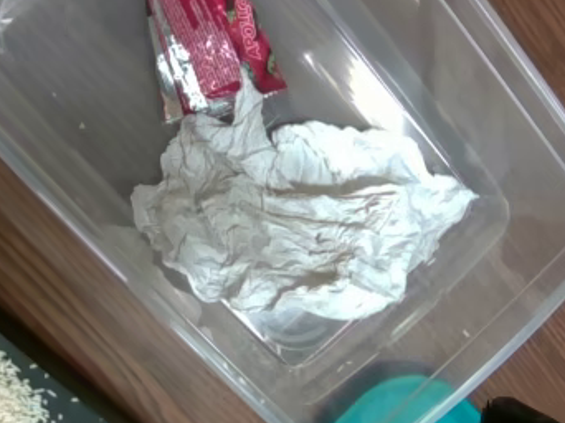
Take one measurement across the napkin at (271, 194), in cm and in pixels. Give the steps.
Actual span ≈ 15.6 cm
Endpoints: (180, 125), (404, 294)
Span in pixels = √((404 - 180)² + (294 - 125)²) = 281 px
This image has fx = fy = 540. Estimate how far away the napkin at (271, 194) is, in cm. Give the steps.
Distance from the camera = focal length × actual span / span in pixels = 540 × 15.6 / 281 = 30.0 cm
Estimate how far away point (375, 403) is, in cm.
33.5
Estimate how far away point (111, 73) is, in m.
0.300
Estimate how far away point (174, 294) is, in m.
0.306
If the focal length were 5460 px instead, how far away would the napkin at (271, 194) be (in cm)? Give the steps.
Distance from the camera = focal length × actual span / span in pixels = 5460 × 15.6 / 281 = 303.1 cm
